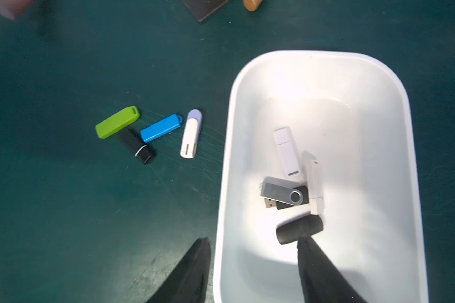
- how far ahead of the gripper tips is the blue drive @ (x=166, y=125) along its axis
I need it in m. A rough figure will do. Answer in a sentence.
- To be level with the blue drive @ (x=166, y=125), the gripper must still advance 0.16 m.
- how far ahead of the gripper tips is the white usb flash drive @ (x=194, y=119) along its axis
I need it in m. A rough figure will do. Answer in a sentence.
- To be level with the white usb flash drive @ (x=194, y=119), the gripper must still advance 0.17 m.
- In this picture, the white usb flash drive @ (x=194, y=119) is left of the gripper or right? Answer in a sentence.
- The white usb flash drive @ (x=194, y=119) is positioned to the gripper's left.
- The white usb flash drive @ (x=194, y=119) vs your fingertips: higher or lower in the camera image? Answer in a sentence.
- The white usb flash drive @ (x=194, y=119) is higher in the camera image.
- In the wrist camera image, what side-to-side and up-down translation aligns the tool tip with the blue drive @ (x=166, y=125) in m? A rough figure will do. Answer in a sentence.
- Pointing the fingers straight at the blue drive @ (x=166, y=125) calls for a shift of 0.11 m to the left and 0.01 m up.
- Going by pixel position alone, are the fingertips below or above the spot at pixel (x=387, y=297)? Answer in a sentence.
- The fingertips appear above the spot at pixel (x=387, y=297) in the image.
